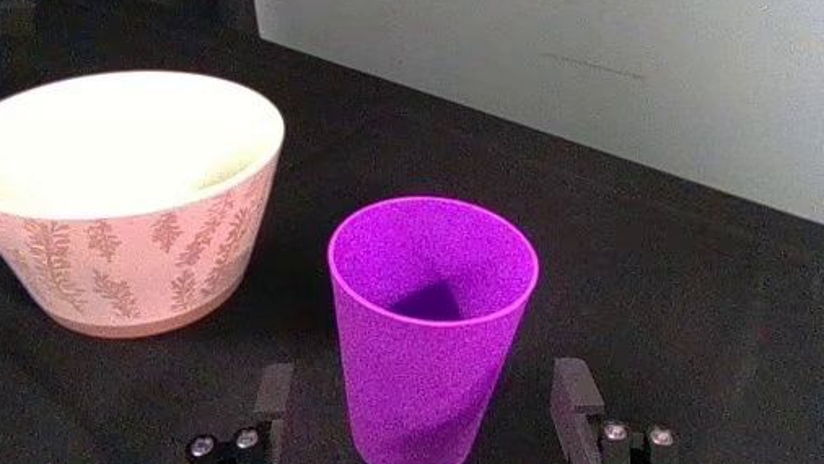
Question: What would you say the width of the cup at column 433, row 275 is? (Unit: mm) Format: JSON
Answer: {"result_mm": 53}

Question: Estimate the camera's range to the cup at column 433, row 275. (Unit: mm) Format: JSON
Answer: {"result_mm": 234}

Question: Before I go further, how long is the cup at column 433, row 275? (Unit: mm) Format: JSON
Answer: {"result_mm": 96}

